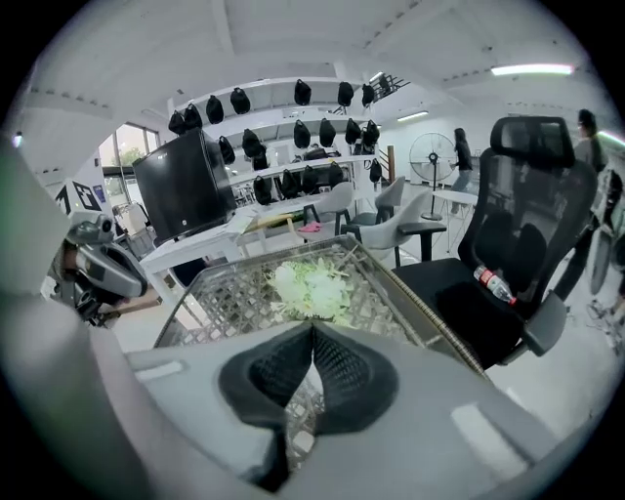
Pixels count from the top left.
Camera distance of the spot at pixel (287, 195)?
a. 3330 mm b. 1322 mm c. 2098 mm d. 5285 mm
b
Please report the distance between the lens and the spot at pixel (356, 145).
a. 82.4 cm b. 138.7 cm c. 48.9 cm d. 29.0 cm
b
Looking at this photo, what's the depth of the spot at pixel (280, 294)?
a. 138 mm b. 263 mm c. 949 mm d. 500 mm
b
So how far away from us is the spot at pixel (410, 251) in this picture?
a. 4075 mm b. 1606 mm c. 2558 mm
b
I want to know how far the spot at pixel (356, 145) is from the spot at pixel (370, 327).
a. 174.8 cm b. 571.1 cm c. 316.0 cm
a
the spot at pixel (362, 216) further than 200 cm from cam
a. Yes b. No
b
